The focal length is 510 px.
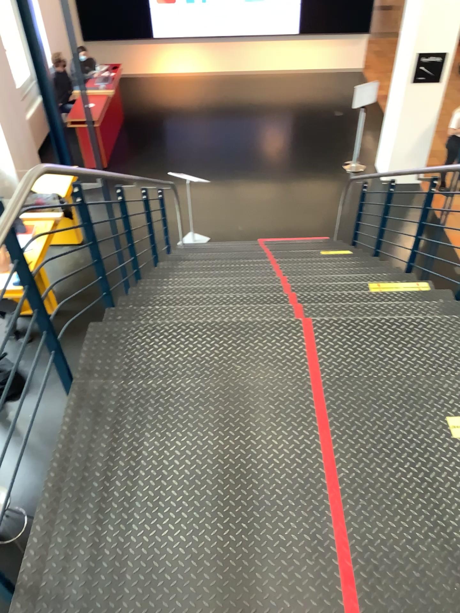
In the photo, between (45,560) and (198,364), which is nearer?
(45,560)

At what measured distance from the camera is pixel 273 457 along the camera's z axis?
82.2 inches

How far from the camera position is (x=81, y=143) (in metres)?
3.22

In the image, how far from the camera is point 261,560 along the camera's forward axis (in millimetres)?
1783

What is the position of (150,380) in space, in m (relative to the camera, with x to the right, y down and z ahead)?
(-0.37, 0.38, 2.40)

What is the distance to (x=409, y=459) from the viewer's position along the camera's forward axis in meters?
2.05

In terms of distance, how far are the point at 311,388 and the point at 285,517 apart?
51 centimetres

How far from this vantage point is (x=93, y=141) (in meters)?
3.35

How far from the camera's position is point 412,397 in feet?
7.48

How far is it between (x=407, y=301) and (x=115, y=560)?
2.09 metres

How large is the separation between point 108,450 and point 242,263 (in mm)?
2738

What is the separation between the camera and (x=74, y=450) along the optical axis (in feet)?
6.98

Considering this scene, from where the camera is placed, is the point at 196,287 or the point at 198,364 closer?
the point at 198,364

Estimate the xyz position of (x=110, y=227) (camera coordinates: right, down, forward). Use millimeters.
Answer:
(-735, -449, 3156)

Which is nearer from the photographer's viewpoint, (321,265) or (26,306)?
(26,306)

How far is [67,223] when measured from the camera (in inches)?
99.1

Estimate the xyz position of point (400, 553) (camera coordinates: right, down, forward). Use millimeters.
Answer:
(604, 893, 1799)

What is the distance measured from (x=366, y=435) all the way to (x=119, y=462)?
3.38ft

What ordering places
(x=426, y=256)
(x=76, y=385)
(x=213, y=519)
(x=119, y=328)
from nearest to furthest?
(x=213, y=519) → (x=76, y=385) → (x=119, y=328) → (x=426, y=256)

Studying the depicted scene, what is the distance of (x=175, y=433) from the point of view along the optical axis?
2186 millimetres

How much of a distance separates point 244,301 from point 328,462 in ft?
4.67

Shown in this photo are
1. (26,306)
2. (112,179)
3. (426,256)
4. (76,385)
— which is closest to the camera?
(26,306)

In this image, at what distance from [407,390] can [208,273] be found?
2252 millimetres
